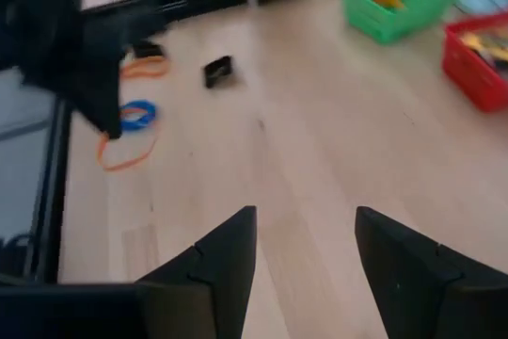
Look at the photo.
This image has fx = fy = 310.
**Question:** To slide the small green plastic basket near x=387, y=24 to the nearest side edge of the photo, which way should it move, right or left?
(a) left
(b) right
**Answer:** (b)

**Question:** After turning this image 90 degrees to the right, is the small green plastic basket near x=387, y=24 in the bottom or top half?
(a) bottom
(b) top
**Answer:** (a)

